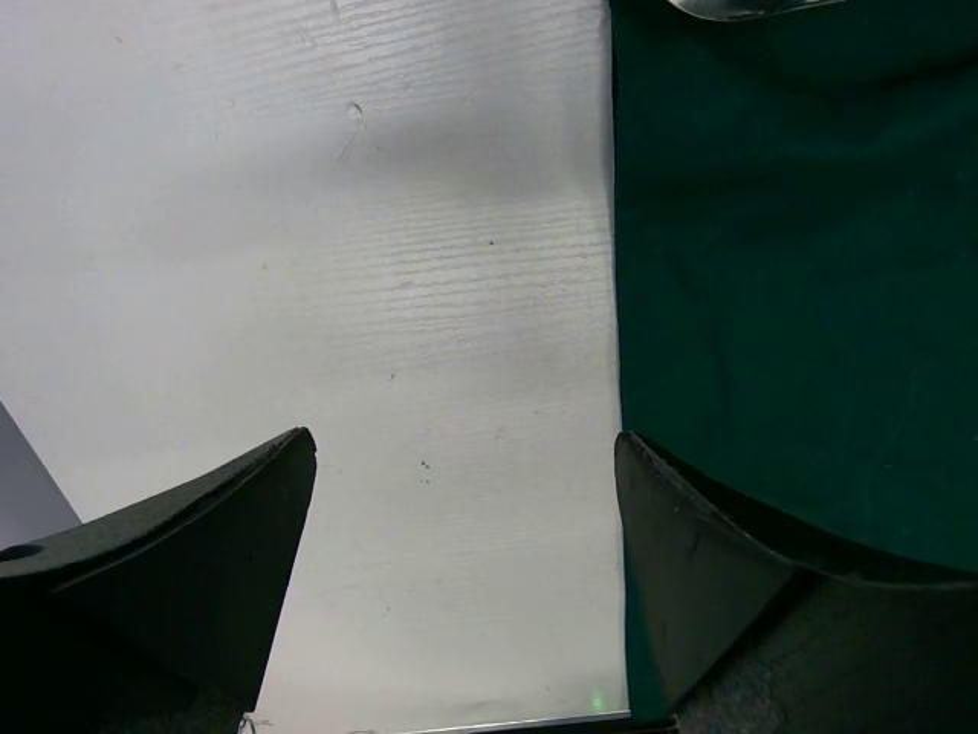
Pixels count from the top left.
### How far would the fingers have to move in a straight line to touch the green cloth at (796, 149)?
About 16.0 centimeters

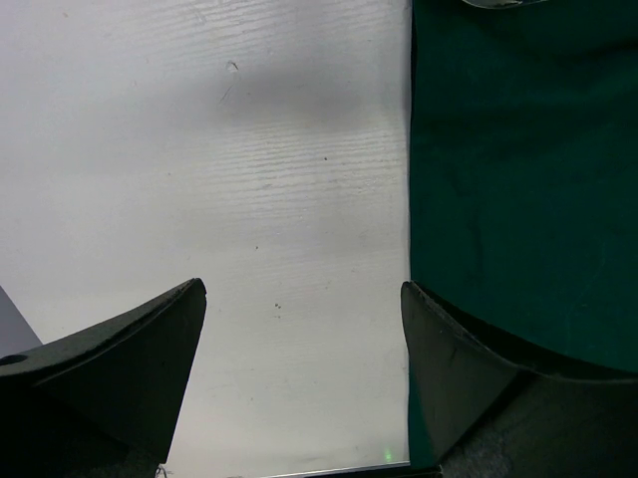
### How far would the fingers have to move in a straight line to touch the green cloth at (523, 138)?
About 15.6 centimeters

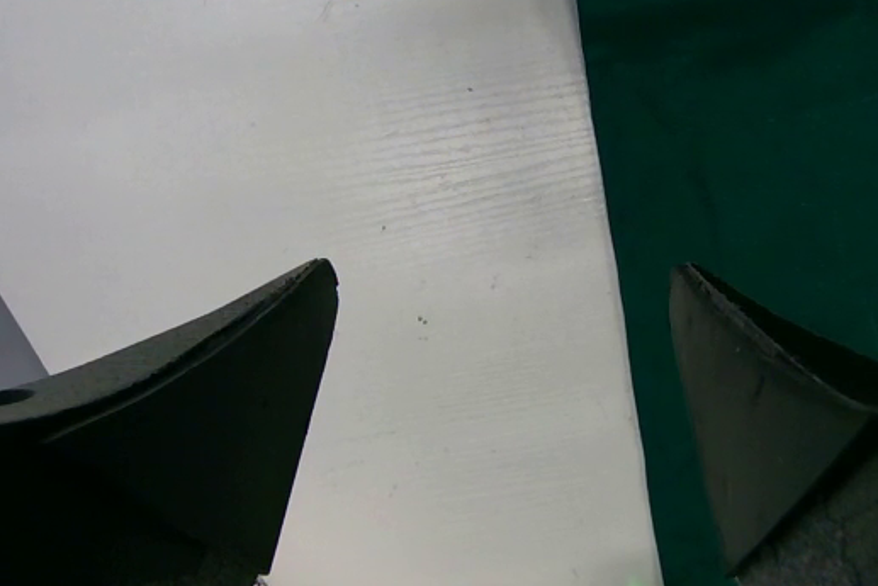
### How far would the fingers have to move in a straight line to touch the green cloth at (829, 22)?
About 19.0 centimeters

